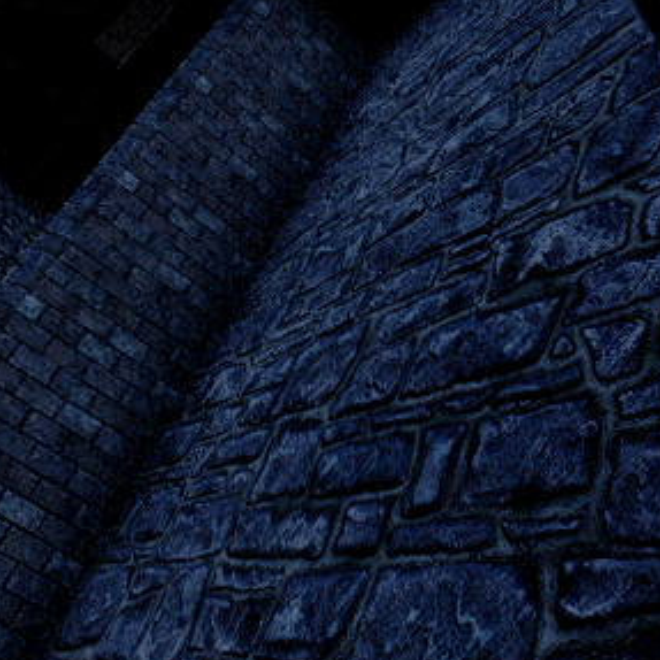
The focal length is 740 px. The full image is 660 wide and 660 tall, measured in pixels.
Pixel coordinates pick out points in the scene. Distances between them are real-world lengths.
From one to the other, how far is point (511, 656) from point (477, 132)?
337 centimetres

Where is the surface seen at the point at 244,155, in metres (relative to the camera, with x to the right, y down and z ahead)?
(-0.91, -1.93, 7.80)

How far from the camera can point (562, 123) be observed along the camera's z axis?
3914mm

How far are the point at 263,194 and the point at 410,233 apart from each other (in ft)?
11.2

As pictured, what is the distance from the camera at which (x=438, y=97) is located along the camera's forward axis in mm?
5963

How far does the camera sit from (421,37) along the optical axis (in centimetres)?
767

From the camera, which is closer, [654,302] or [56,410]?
[654,302]

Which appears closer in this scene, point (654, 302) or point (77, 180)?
point (654, 302)

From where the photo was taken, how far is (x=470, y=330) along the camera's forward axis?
139 inches

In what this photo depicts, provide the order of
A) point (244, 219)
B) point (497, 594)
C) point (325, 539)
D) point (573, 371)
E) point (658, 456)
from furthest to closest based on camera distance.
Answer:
point (244, 219)
point (325, 539)
point (573, 371)
point (497, 594)
point (658, 456)

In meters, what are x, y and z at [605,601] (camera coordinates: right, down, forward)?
(0.77, 0.72, 2.20)

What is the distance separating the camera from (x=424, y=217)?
4.73 metres

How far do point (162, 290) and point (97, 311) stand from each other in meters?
0.63

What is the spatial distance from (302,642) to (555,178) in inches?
94.0

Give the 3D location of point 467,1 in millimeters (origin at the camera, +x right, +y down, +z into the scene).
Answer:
(1438, -3405, 7044)

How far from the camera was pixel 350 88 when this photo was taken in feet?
29.1

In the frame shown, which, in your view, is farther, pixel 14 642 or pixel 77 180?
pixel 77 180

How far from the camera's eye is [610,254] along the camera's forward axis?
2.97m

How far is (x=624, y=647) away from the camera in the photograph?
209 centimetres

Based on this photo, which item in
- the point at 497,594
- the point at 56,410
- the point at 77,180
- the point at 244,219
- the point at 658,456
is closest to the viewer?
the point at 658,456

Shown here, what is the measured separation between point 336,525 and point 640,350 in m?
1.63

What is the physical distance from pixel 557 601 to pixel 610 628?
0.68ft

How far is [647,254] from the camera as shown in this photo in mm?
2787
